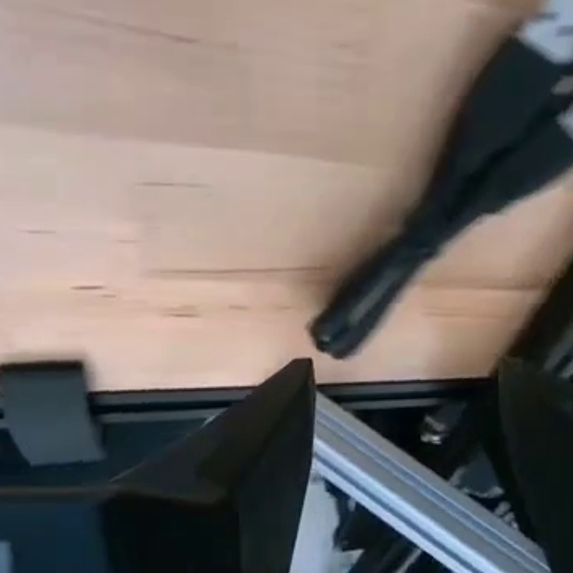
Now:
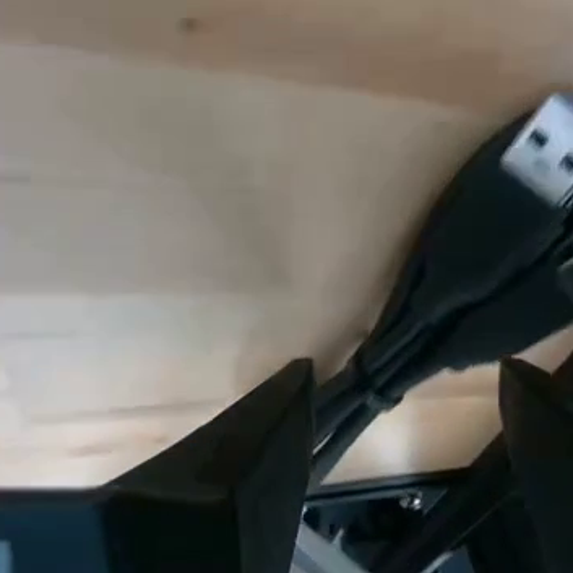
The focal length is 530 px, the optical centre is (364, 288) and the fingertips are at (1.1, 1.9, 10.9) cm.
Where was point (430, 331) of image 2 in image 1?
[467, 182]
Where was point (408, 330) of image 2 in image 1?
[450, 182]
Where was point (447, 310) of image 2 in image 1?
[483, 159]
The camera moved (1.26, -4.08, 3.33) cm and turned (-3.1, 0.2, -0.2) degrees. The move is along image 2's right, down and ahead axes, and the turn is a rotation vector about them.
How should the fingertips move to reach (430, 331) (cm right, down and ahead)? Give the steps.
In image 1: (467, 182)
Lens distortion: small
Corrected for the turn = (467, 182) rotated by (3.1, -0.2, 0.2) degrees = (467, 152)
Parallax in y = 152 - 331 = -179 px
Pixels from centre = 152 - 288 = -136 px
Depth = (focal length * move down - pixels from centre * move ahead) / parallax = (530 * (-4.08) - (-136) * 3.33) / (-179) = (-2162.4 - (-452.88)) / (-179) = -1709.52 / (-179) = 9.6 cm
Right of the camera = (x - centre x) * depth / focal length = (430 - 364) * 9.6 / 530 = 1.2 cm
Down from the camera = (y - centre y) * depth / focal length = (331 - 288) * 9.6 / 530 = 0.8 cm
From the fingertips = (right, down, depth) - fingertips = (1.2, 0.8, 9.6) - (1.1, 1.9, 10.9) = (0.1, -1.1, -1.3) cm
Would the fingertips close on that exact spot? maybe
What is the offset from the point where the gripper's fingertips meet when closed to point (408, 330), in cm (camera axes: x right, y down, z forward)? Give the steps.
In image 1: (450, 182)
Lens distortion: small
Corrected for the turn = (450, 182) rotated by (3.1, -0.2, 0.2) degrees = (450, 152)
Parallax in y = 152 - 330 = -178 px
Pixels from centre = 152 - 288 = -136 px
Depth = (focal length * move down - pixels from centre * move ahead) / parallax = (530 * (-4.08) - (-136) * 3.33) / (-178) = (-2162.4 - (-452.88)) / (-178) = -1709.52 / (-178) = 9.6 cm
Right of the camera = (x - centre x) * depth / focal length = (408 - 364) * 9.6 / 530 = 0.8 cm
Down from the camera = (y - centre y) * depth / focal length = (330 - 288) * 9.6 / 530 = 0.8 cm
From the fingertips = (right, down, depth) - fingertips = (0.8, 0.8, 9.6) - (1.1, 1.9, 10.9) = (-0.3, -1.1, -1.3) cm
Would the fingertips close on that exact spot? maybe
